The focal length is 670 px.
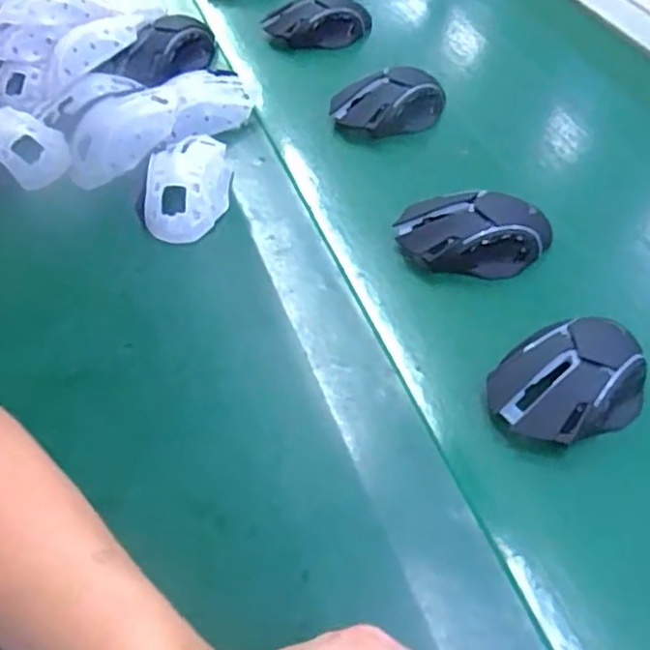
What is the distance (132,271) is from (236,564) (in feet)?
0.79

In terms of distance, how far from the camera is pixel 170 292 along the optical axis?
49.1cm

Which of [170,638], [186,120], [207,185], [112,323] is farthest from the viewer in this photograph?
[186,120]

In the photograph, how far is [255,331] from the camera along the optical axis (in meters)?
0.46

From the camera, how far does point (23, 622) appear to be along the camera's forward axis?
30.1 cm

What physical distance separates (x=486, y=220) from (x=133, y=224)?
272mm

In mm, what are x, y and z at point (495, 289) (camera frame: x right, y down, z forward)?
(126, -26, 498)

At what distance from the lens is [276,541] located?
1.231 ft

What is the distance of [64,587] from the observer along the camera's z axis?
290 millimetres

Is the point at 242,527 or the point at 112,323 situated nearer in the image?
the point at 242,527

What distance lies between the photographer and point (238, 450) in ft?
1.35

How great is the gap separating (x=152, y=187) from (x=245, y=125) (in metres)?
0.13

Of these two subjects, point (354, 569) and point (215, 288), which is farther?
point (215, 288)

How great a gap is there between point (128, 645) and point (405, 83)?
0.50m

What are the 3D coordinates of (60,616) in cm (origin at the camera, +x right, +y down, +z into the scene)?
(-11.3, 12.5, 28.8)

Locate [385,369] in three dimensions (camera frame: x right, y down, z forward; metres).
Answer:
(0.039, 0.029, 0.434)

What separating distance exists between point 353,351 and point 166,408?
4.96 inches

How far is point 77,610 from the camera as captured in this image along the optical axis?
11.10 inches

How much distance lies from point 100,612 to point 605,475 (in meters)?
0.44

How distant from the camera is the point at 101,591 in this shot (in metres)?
0.29

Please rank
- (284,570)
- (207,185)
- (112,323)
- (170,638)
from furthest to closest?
1. (207,185)
2. (112,323)
3. (284,570)
4. (170,638)

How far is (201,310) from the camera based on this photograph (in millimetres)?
477

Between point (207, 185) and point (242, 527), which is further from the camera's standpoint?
point (207, 185)
